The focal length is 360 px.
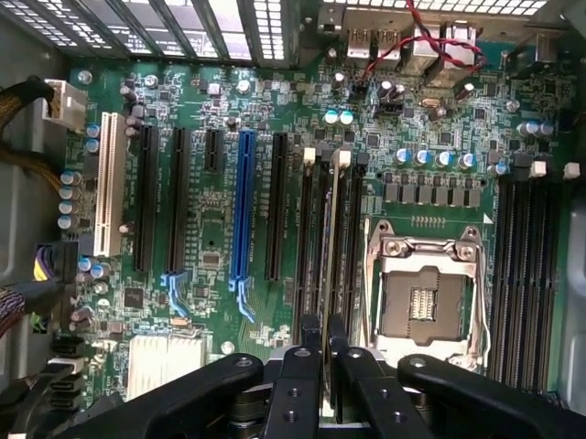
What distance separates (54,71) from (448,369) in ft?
0.856

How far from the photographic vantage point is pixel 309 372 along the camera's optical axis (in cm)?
9.9

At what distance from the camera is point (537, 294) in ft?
0.734

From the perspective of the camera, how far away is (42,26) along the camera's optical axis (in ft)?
0.621

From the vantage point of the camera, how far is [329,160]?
0.206 metres

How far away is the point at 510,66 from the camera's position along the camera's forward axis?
8.85 inches

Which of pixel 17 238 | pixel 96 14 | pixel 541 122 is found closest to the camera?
pixel 96 14

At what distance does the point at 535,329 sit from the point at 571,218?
0.075 m

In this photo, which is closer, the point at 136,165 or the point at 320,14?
the point at 320,14

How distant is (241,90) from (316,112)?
1.92 inches

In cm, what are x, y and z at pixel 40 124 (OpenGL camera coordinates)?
(-15.0, 5.9, -21.3)

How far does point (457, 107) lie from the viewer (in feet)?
0.742

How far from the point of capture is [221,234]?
0.227 metres

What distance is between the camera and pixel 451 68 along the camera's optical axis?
19.7 cm

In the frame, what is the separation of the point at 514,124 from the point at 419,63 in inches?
2.97

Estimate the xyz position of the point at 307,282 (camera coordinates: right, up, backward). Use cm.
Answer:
(0.9, -3.6, -22.4)

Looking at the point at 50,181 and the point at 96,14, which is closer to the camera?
the point at 96,14
